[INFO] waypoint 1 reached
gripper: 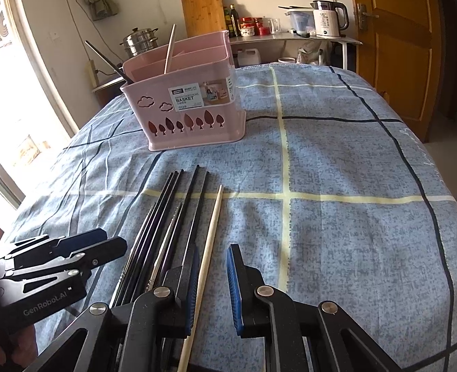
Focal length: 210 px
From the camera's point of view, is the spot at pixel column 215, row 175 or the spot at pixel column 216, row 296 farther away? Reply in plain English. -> Looks like the spot at pixel column 215, row 175.
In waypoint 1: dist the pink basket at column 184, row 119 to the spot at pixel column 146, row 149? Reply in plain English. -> It's about 9.2 cm.
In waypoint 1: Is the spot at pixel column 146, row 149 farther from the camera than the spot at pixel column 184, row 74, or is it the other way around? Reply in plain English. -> The spot at pixel column 146, row 149 lies farther out.
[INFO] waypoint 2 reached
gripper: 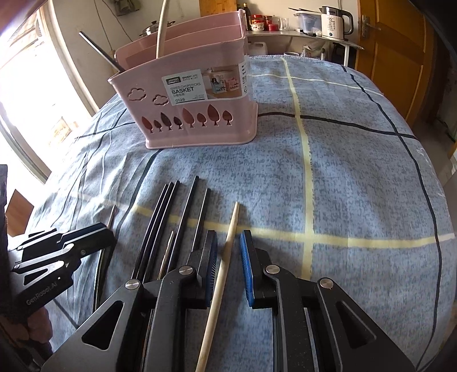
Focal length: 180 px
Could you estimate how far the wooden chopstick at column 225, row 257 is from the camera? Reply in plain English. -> I'd estimate 12.0 cm.
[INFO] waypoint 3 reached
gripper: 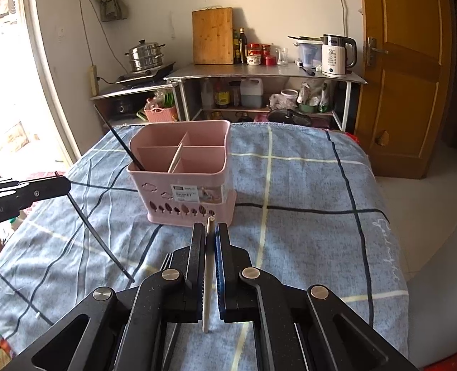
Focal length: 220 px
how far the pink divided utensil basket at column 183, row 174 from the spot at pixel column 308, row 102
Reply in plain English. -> It's about 143.4 cm.
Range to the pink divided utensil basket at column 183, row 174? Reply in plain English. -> It's 28.7 cm away.
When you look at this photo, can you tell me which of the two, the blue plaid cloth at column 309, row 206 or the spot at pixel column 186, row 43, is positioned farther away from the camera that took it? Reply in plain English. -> The spot at pixel column 186, row 43 lies farther out.
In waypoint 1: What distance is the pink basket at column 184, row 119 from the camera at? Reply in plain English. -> Maybe 26.8 cm.
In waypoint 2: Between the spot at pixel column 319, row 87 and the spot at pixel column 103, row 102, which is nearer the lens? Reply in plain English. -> It's the spot at pixel column 319, row 87.
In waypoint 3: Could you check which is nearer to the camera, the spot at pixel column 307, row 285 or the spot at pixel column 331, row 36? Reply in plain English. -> The spot at pixel column 307, row 285 is nearer.
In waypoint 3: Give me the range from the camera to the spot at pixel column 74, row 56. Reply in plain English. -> Around 106.7 cm.
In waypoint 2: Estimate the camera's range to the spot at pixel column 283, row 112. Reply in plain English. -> I'd say 20.5 cm.
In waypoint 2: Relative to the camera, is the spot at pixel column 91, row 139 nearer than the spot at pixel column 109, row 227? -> no
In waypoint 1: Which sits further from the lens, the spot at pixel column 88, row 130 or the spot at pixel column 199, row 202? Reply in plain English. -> The more distant is the spot at pixel column 88, row 130.
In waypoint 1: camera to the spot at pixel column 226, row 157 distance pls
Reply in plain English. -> It's roughly 25.5 cm from the lens.
